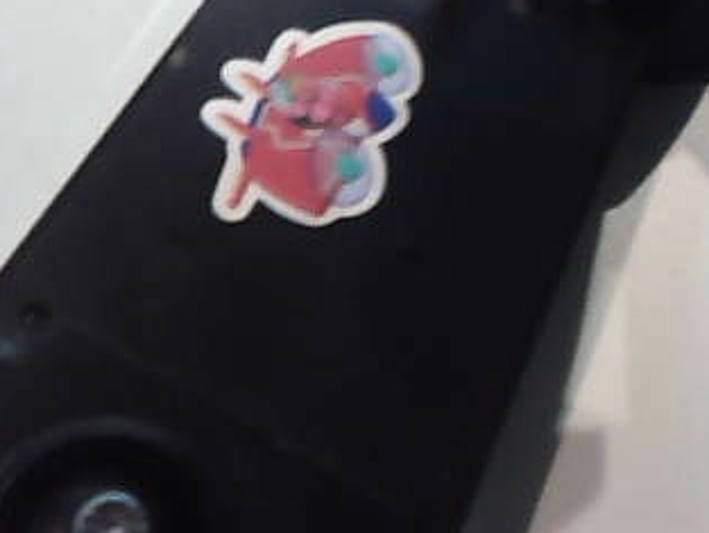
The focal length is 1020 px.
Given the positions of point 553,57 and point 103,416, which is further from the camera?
point 553,57

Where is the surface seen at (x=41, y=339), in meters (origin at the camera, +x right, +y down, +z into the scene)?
(-0.044, 0.010, 0.146)

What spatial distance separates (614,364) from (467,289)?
0.061 meters

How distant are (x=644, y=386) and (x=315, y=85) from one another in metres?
0.097

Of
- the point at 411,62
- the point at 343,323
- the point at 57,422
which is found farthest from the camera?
the point at 411,62

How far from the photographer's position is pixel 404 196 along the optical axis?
17.5cm

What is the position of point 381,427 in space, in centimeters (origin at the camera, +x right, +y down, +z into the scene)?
(0.4, 2.4, 15.8)

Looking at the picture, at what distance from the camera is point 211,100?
0.172 m

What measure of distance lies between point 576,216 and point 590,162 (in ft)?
0.040

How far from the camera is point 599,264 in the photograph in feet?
0.738

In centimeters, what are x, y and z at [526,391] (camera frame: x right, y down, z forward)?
(3.5, 2.5, 20.9)

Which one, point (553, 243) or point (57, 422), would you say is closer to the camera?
point (57, 422)

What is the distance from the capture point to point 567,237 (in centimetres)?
18.2

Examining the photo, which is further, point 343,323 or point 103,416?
point 343,323

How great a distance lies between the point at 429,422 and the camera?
16.1 cm

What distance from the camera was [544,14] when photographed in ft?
0.653

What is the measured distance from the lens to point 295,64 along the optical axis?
17.9 cm

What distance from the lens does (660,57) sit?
0.685 feet

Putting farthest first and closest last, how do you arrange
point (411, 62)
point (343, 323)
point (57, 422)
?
point (411, 62), point (343, 323), point (57, 422)

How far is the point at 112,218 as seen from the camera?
16.0cm

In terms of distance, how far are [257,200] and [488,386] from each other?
48 mm

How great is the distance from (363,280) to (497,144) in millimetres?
39
